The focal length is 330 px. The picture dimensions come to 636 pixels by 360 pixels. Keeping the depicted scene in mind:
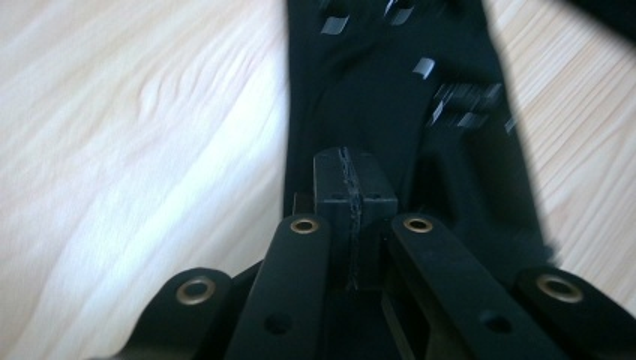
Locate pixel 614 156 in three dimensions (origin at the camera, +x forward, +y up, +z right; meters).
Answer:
(0.147, 0.011, 0.135)

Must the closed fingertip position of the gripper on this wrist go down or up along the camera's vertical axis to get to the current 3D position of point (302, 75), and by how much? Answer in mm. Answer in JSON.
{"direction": "up", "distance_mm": 47}

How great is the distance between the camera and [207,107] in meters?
0.141

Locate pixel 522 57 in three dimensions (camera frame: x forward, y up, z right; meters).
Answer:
(0.160, 0.061, 0.102)

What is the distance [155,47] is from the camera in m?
0.148

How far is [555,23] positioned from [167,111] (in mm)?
198

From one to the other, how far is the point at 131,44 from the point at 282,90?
0.239 feet

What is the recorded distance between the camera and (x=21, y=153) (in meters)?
0.129

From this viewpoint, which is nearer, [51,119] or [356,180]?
[356,180]

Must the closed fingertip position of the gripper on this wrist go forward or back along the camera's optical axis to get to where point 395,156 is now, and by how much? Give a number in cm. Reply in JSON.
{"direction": "forward", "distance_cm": 2.0}

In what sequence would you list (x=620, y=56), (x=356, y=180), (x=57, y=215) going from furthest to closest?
(x=620, y=56) > (x=57, y=215) > (x=356, y=180)

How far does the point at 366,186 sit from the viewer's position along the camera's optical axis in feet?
0.295

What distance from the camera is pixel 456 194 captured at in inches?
5.04

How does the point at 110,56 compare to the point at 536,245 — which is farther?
the point at 110,56

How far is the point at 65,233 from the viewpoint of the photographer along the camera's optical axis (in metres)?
0.121

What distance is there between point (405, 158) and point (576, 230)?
80 mm

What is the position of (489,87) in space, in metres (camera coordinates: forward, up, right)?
(0.152, 0.044, 0.081)

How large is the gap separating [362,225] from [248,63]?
101 mm

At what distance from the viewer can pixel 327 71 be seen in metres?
0.142

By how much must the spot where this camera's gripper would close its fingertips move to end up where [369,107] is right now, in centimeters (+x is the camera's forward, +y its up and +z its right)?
(2.7, 3.3, 1.2)

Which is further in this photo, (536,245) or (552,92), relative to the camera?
(552,92)

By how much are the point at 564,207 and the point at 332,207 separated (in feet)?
0.382

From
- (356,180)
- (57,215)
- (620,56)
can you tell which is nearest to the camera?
(356,180)

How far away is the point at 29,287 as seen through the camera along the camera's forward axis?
0.115m

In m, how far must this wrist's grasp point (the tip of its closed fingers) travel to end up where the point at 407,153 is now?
0.037

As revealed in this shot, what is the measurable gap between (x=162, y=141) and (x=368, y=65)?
95 millimetres

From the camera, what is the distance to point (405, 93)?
0.472 ft
